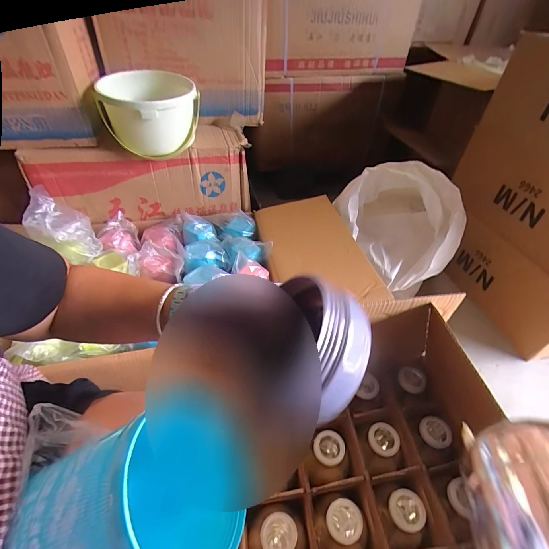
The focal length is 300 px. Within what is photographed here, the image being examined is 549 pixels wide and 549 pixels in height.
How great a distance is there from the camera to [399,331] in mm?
688

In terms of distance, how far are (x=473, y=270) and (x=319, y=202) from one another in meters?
0.633

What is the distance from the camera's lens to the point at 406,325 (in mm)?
676

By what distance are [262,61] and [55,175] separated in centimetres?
70.0

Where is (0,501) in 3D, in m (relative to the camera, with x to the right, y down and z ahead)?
(-0.185, 0.153, 0.205)

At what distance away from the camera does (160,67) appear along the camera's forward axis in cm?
80.9

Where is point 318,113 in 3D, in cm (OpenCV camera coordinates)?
(19.1, -70.6, 132.9)

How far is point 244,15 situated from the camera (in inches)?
32.95

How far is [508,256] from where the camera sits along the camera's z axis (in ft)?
3.174

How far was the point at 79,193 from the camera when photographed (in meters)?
0.816

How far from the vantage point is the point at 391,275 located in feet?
3.036

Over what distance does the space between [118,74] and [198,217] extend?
398mm

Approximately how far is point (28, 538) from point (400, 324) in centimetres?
66.2

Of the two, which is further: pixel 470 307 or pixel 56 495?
pixel 470 307

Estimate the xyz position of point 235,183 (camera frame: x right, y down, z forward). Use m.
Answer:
(-0.116, -0.269, 0.899)

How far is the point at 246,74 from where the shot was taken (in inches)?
35.87

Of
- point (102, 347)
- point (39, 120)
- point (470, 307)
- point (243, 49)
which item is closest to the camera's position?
point (102, 347)

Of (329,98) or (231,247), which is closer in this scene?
(231,247)

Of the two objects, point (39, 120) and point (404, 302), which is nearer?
point (404, 302)

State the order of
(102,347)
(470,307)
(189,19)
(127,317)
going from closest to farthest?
(127,317) → (102,347) → (189,19) → (470,307)

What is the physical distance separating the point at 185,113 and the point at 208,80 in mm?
235

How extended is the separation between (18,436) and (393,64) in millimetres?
1525

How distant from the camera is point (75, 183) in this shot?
0.791 metres
